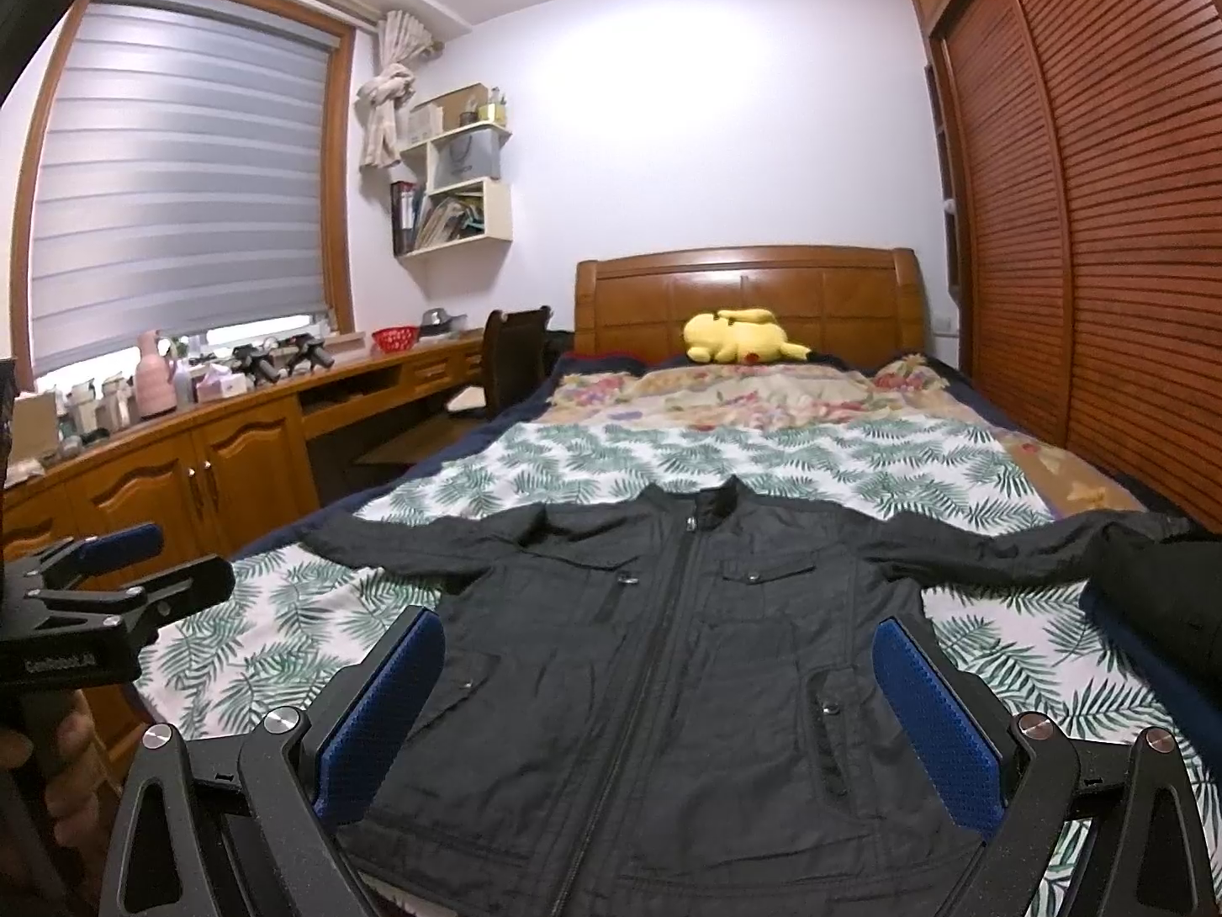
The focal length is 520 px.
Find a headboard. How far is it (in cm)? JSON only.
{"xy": [748, 284], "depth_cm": 197.5}
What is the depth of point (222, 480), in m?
0.960
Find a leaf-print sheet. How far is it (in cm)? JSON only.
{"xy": [840, 442], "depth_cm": 103.7}
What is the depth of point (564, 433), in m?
1.316
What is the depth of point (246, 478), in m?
1.041
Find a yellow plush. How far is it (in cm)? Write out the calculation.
Position in the image: (741, 337)
Endpoints: (682, 338), (787, 334)
Apparent span = √((787 − 682)² + (338 − 334)²) = 105 px
Physical span ≈ 39.1 cm
Distance from the camera = focal length × physical span / apparent span = 520 × 39.1 / 105 = 193.6 cm
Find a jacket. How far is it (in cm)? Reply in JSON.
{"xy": [673, 712], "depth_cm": 37.0}
